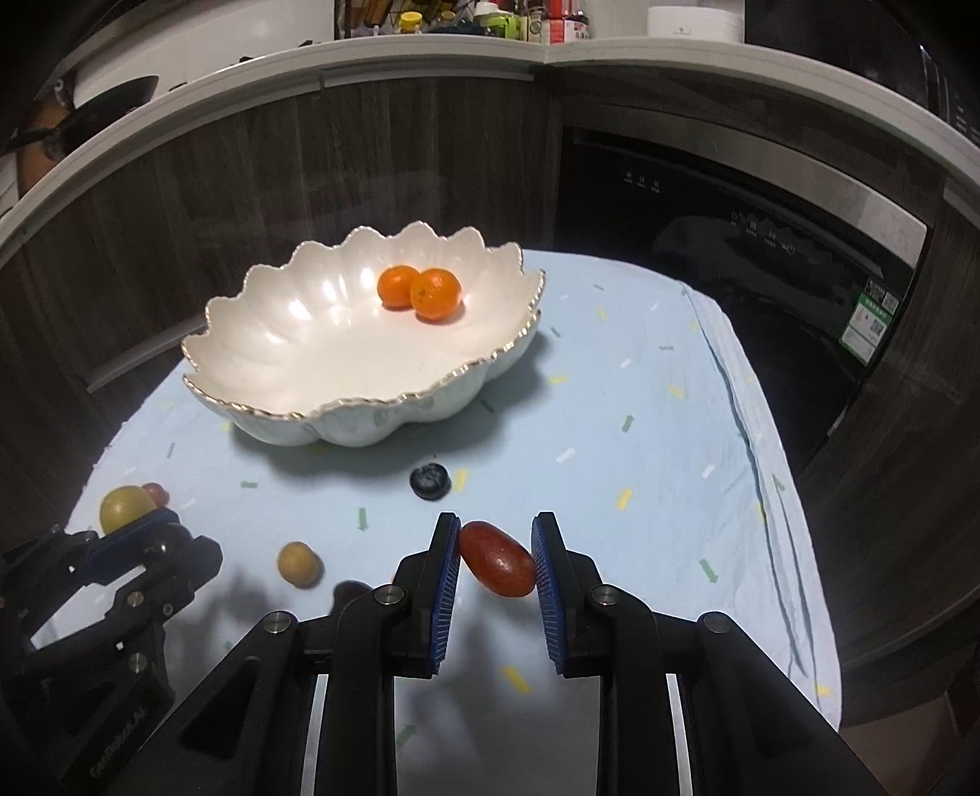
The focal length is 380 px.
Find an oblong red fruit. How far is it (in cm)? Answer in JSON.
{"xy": [498, 559], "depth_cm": 11.0}
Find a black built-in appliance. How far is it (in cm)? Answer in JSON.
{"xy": [723, 244], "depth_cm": 37.5}
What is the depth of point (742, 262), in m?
0.36
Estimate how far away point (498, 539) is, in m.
0.12
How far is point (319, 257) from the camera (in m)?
0.34
